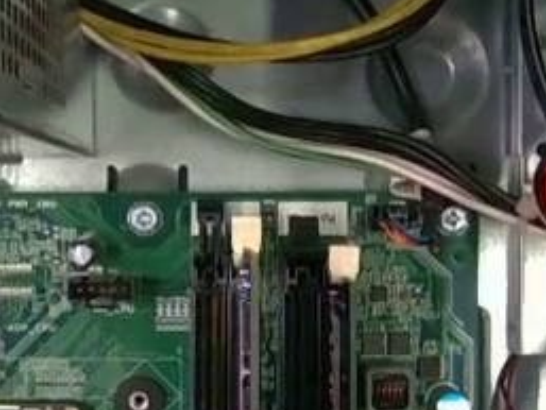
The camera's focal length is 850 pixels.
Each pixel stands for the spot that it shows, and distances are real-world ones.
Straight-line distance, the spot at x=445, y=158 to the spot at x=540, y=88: 49 millimetres.
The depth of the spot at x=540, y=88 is 149 millimetres.
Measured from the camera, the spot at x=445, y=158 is 197 millimetres away.
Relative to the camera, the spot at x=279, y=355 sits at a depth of 187 millimetres.
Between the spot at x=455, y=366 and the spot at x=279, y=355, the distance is 44 millimetres.
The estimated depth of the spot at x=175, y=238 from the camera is 198 millimetres.
